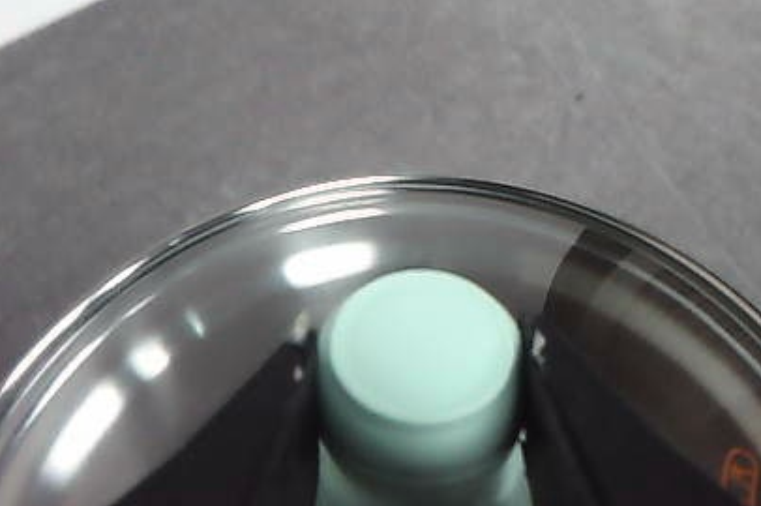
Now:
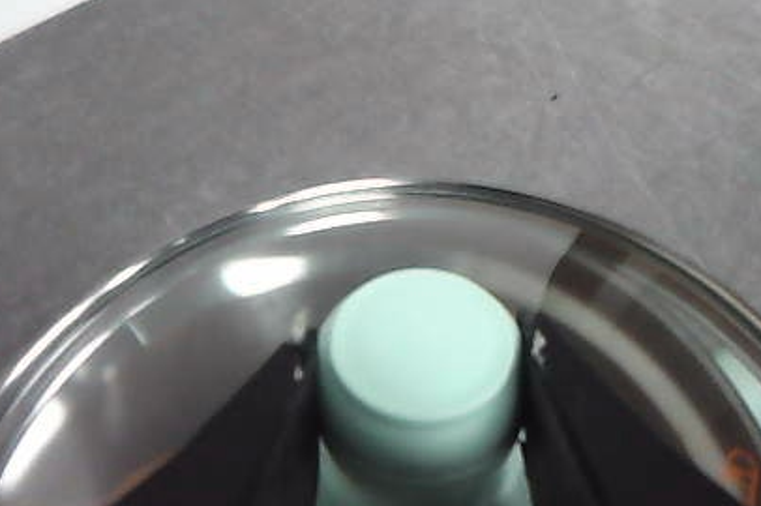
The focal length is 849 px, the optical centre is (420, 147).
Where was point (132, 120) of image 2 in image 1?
[151, 119]
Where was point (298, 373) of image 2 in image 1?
on the gripper
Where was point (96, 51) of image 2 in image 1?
[113, 49]
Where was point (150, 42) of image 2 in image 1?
[168, 40]
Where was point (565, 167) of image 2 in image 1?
[592, 168]
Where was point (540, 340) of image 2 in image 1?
on the gripper
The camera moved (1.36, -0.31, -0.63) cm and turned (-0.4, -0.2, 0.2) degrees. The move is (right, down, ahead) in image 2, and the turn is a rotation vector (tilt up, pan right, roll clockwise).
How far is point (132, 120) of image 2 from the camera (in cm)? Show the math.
In image 1: (151, 119)
Lens distortion: small
Corrected for the turn = (151, 119) rotated by (0.4, 0.2, -0.2) degrees = (154, 114)
Parallax in x = 154 − 132 = 22 px
Pixels from centre = 154 − 420 = -266 px
Depth = (focal length × move right − pixels from centre × move ahead) / parallax = (849 × 1.36 − (-266) × (-0.63)) / 22 = (1154.64 − 167.58) / 22 = 987.06 / 22 = 44.9 cm
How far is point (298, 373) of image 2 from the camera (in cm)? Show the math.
In image 1: it moves with the camera, so can't triangulate
Depth by eye ≈ 10.4 cm
